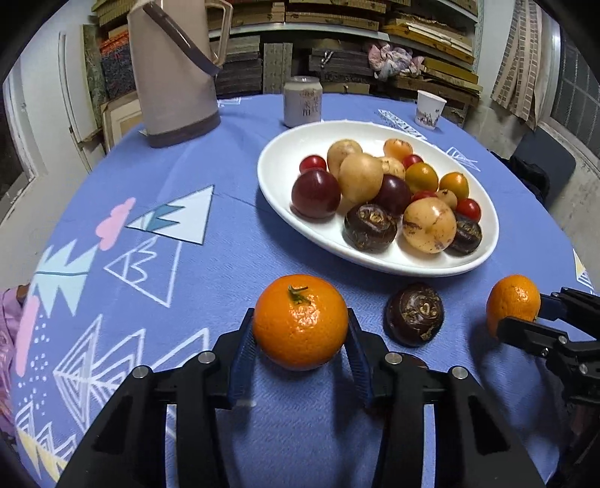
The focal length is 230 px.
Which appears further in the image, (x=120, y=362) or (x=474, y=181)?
(x=474, y=181)

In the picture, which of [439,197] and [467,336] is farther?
[439,197]

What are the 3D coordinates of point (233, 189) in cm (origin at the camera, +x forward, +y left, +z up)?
(23.5, 7.3, 7.1)

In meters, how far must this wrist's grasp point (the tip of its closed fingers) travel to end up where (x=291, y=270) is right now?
0.047

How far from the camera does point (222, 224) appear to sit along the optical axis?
0.660 ft

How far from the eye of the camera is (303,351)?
0.087 m

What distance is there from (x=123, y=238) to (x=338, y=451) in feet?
0.859

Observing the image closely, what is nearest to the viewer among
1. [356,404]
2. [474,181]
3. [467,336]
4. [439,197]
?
[356,404]

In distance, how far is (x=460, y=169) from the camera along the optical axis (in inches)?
9.14

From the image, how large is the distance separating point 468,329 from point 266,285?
0.161 m

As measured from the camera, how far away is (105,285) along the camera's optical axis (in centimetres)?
15.3

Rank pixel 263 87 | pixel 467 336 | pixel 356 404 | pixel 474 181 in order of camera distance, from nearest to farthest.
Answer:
pixel 356 404 < pixel 467 336 < pixel 474 181 < pixel 263 87

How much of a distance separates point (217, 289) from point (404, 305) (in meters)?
0.128

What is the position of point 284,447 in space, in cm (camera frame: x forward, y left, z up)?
(9.5, 0.9, -10.6)

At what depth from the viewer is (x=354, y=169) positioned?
16.7cm

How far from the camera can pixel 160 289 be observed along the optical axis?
15.6 centimetres

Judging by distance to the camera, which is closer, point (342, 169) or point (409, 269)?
point (409, 269)

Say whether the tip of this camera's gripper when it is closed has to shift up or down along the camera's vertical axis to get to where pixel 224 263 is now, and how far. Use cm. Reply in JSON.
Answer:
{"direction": "up", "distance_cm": 2.9}

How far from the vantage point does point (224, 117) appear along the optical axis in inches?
15.96

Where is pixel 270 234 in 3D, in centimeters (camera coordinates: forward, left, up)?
(19.4, 2.5, 1.8)

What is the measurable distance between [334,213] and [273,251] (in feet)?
0.189

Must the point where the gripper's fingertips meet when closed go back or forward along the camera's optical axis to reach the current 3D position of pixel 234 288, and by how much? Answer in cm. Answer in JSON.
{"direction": "forward", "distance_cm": 3.0}

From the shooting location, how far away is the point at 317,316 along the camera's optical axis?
0.300ft

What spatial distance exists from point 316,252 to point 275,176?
3.35 inches

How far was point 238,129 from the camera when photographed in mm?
352

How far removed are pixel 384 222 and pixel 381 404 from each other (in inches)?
5.11

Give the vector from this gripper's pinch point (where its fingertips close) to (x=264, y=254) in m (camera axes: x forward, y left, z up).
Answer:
(0.050, 0.028, 0.036)
